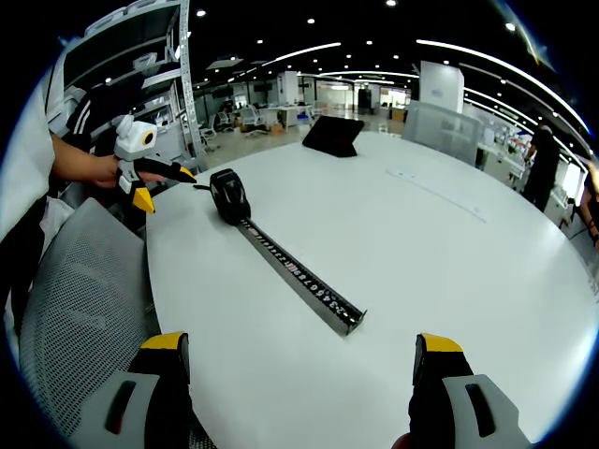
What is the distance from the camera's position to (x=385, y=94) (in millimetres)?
4290

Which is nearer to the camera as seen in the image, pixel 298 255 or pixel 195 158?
pixel 298 255

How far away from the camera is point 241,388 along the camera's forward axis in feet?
0.439

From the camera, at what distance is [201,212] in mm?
383

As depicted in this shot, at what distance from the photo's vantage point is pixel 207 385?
132 mm

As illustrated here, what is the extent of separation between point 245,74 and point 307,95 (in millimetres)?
2138

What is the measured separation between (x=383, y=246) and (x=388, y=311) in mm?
100

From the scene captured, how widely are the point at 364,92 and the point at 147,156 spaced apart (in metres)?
6.452

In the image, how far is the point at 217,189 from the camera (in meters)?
0.313

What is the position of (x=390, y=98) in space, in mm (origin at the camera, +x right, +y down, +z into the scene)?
(2550, -4030, 4261)

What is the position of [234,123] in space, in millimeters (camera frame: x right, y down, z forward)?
(-1874, -3149, 4585)

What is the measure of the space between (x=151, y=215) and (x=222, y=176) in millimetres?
283

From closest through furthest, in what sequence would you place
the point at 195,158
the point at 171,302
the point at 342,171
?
the point at 171,302 < the point at 342,171 < the point at 195,158

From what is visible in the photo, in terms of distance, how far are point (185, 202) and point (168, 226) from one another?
3.98 inches

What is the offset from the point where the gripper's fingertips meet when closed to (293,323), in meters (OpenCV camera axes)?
(-0.013, 0.024, 0.062)

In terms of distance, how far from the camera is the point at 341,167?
0.497m

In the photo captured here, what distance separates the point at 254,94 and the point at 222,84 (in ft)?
3.593

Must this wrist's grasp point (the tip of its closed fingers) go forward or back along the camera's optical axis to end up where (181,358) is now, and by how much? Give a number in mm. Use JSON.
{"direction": "back", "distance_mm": 51}

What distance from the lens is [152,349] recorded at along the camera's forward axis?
0.236 ft

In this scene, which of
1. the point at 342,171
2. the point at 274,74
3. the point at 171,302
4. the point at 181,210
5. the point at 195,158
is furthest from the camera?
the point at 274,74

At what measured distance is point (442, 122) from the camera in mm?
768

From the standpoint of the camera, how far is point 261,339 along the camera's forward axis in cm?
17.3

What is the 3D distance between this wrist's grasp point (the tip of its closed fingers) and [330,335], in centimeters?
6.3

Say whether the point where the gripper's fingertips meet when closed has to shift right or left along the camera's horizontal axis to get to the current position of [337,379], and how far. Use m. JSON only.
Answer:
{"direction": "right", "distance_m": 0.027}

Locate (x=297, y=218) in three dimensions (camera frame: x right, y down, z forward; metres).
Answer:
(-0.009, -0.033, 0.329)

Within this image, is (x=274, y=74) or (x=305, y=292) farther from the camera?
(x=274, y=74)

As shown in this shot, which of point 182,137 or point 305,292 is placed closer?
point 305,292
